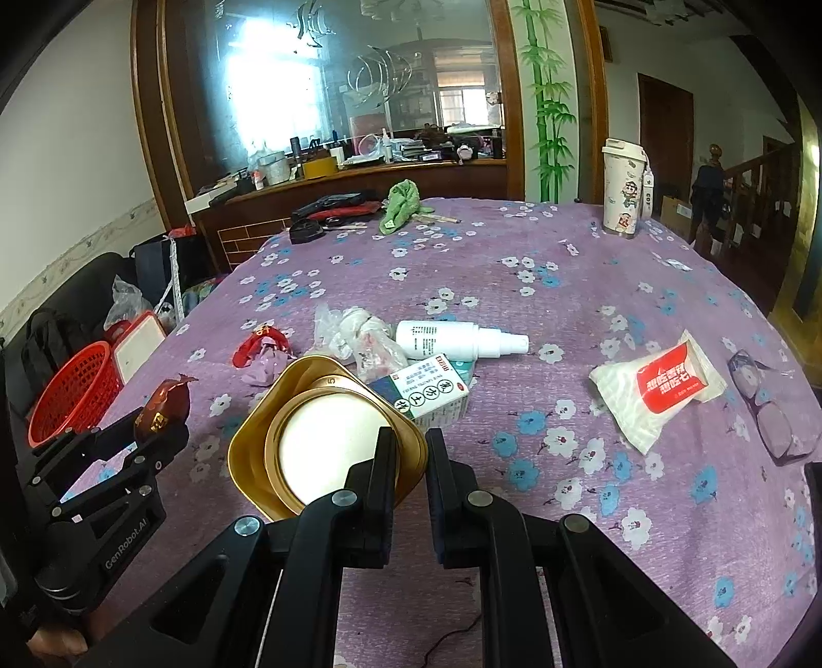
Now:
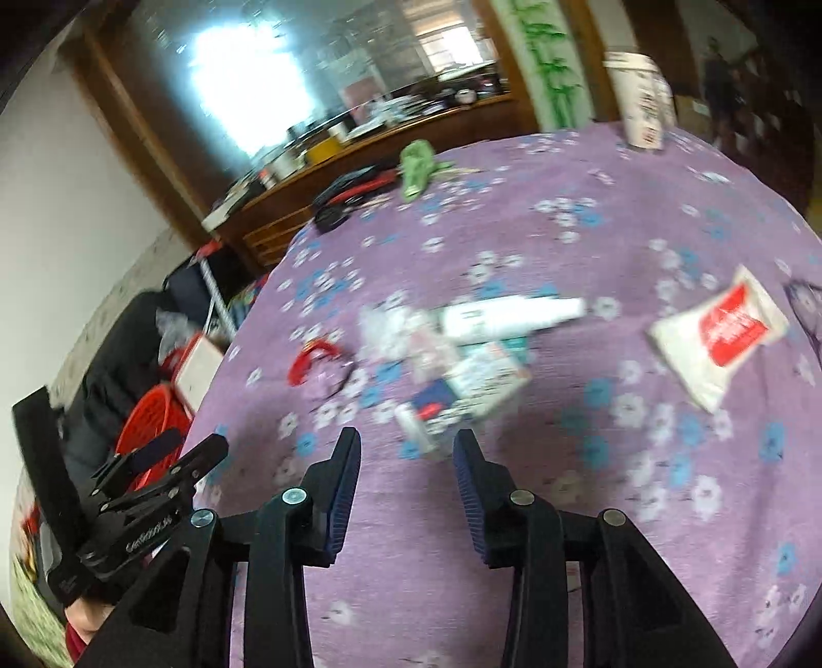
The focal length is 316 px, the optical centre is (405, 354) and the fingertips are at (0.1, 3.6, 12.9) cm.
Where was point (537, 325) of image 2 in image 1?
[484, 353]
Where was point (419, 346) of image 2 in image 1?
[368, 347]
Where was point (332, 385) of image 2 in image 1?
[275, 373]
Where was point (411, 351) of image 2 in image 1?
[359, 351]
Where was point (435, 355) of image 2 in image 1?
[382, 358]
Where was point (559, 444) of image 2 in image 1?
[490, 462]
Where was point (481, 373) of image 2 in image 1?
[425, 380]
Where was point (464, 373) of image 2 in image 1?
[409, 377]
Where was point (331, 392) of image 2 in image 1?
[271, 380]
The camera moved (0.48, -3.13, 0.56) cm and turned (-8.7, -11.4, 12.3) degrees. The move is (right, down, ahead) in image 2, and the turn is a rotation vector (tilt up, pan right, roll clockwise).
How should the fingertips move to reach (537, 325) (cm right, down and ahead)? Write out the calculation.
In image 1: (484, 353)
Lens distortion: small
With the camera's turn undone = (484, 353) rotated by (8.7, 11.4, -12.3) degrees = (549, 277)
Shift in y = 277 - 325 = -48 px
Pixels from centre = 277 - 354 = -77 px
Depth = (focal length * move down - pixels from centre * move ahead) / shift = (316 * (-3.13) - (-77) * 0.56) / (-48) = (-989.08 - (-43.12)) / (-48) = -945.96 / (-48) = 19.7 cm
Right of the camera ≈ 8.8 cm
Down from the camera ≈ -1.9 cm
Offset = (right, down, depth) - fingertips = (8.8, -1.9, 19.7) - (0.1, 3.6, 12.9) = (8.7, -5.5, 6.8) cm
If I closed now, would that point be between the fingertips? no
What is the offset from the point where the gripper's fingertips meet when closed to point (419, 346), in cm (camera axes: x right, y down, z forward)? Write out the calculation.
In image 1: (368, 347)
Lens distortion: small
With the camera's turn undone = (368, 347) rotated by (8.7, 11.4, -12.3) degrees = (425, 300)
Shift in y = 300 - 346 = -46 px
Pixels from centre = 300 - 354 = -54 px
Depth = (focal length * move down - pixels from centre * move ahead) / shift = (316 * (-3.13) - (-54) * 0.56) / (-46) = (-989.08 - (-30.24)) / (-46) = -958.84 / (-46) = 20.8 cm
Right of the camera = (x - centre x) * depth / focal length = (419 - 405) * 20.8 / 316 = 0.9 cm
Down from the camera = (y - centre y) * depth / focal length = (346 - 354) * 20.8 / 316 = -0.5 cm
Offset = (right, down, depth) - fingertips = (0.9, -0.5, 20.8) - (0.1, 3.6, 12.9) = (0.8, -4.1, 7.9) cm
If I closed now, would that point be between the fingertips? no
